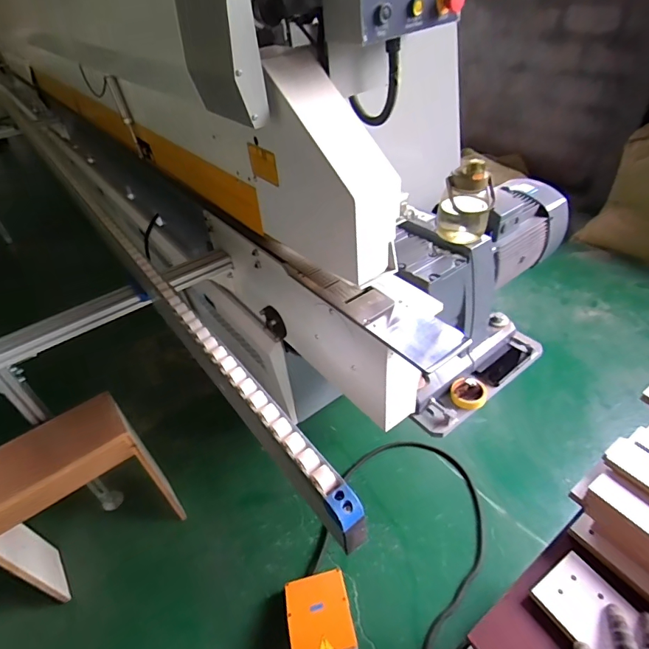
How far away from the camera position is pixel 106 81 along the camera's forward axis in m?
1.479

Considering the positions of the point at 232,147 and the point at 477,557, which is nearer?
the point at 232,147

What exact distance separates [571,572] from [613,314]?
2.185 meters

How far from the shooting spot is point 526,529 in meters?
1.477

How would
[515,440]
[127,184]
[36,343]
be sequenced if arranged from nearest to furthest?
[36,343]
[515,440]
[127,184]

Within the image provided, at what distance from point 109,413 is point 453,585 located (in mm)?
1181

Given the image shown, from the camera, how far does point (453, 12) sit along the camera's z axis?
756 millimetres

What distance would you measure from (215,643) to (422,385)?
0.948 m

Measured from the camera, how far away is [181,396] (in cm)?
170.8

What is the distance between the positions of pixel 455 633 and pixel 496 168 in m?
2.397

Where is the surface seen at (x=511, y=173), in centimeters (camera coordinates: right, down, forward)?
(112.2, -90.5, 254.3)

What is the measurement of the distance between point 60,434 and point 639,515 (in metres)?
1.319

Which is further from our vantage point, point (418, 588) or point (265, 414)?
point (418, 588)

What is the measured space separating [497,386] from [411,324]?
1.572 ft

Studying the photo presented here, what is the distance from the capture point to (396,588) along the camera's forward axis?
1331 mm

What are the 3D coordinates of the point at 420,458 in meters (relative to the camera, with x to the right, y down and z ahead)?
(0.370, 0.519, 1.643)

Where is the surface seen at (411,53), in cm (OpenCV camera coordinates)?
(22.4, -70.0, 109.4)

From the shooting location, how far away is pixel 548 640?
0.597m

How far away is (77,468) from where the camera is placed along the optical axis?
1.144m

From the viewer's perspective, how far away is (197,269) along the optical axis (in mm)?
1466

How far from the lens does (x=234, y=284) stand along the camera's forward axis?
1.414m

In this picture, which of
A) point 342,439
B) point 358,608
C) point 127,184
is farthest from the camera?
point 127,184

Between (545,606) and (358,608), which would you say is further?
(358,608)
